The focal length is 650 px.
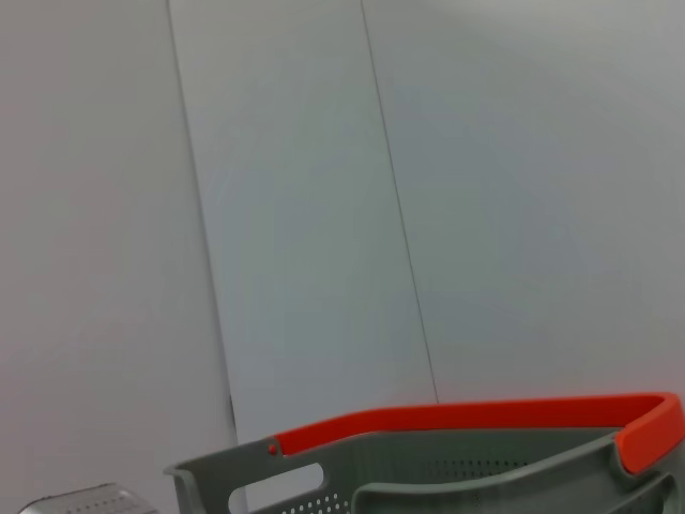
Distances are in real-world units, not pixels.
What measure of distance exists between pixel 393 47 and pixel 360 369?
360 millimetres

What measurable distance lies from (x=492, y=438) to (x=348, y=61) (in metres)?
0.429

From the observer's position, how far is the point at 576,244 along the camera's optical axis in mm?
538

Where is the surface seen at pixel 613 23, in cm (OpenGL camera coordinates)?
(20.2, 18.1, -49.9)

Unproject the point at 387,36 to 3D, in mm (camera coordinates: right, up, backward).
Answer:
(41, 233, -681)

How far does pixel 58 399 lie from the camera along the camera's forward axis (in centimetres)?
82.3

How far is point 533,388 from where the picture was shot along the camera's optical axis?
0.583 metres

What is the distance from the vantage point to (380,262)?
2.362 ft

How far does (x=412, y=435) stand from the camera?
0.668 meters

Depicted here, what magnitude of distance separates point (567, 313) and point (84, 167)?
0.676m

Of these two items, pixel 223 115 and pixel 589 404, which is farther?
pixel 223 115

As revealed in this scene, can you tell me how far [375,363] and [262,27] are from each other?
1.493ft

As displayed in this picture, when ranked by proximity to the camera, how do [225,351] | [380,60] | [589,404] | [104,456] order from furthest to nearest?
[225,351] → [104,456] → [380,60] → [589,404]

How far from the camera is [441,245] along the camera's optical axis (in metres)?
0.651

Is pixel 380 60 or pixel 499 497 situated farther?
pixel 380 60

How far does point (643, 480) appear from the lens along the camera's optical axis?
0.403m

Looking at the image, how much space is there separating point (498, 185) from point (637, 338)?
0.583 ft

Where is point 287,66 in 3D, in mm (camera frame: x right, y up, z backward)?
(-77, 241, -812)

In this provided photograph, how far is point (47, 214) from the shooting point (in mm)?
862

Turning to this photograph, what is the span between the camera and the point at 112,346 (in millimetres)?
877

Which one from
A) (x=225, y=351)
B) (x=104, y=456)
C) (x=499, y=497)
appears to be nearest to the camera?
(x=499, y=497)

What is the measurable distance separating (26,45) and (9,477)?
0.561m

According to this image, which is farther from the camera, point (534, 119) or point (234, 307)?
point (234, 307)
